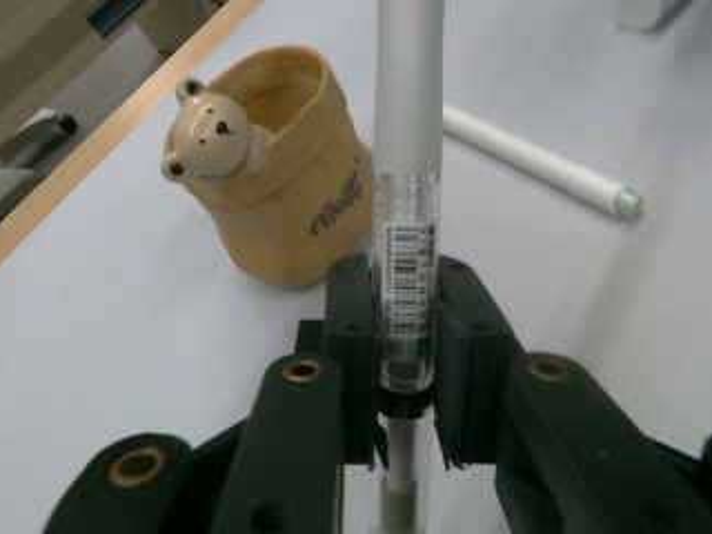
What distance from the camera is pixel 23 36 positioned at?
45.97 inches

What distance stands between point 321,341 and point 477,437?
0.031m

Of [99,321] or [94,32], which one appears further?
[94,32]

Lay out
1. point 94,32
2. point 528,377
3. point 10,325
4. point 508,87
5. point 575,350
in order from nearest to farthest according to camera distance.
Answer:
1. point 528,377
2. point 575,350
3. point 508,87
4. point 10,325
5. point 94,32

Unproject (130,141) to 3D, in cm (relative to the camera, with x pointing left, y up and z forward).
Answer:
(17.4, 9.7, 36.8)

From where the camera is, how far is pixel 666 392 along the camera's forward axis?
0.161m

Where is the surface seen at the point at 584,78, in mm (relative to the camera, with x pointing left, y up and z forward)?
(-118, 97, 252)

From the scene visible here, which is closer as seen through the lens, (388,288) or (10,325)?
(388,288)

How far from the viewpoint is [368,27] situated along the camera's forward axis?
1.143ft

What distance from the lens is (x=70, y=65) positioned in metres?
1.269

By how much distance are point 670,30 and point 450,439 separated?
0.270 m

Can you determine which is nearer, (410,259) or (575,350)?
(410,259)

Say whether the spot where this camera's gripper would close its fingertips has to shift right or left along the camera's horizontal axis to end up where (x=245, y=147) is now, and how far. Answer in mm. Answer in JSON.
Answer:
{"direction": "left", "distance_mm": 45}

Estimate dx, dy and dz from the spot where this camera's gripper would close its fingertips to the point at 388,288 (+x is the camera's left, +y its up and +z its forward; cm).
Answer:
(0.1, 0.4, -2.8)

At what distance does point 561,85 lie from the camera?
25.4 cm

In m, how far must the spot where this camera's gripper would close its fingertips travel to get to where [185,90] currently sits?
0.104

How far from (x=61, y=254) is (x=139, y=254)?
0.070 meters

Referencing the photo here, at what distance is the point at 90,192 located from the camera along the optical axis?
1.137 feet

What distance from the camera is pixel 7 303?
12.08 inches

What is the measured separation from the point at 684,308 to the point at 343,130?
0.474ft

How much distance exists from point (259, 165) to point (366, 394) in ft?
0.388

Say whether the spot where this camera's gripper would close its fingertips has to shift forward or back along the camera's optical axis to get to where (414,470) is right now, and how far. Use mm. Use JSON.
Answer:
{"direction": "back", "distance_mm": 24}

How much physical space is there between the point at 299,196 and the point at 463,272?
110 millimetres

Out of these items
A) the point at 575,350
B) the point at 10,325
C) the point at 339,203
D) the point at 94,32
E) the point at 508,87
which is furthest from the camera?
the point at 94,32

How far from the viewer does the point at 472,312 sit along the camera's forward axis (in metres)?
0.081

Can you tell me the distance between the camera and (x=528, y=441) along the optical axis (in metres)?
0.064

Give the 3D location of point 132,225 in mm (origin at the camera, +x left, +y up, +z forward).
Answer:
(145, 27, 309)
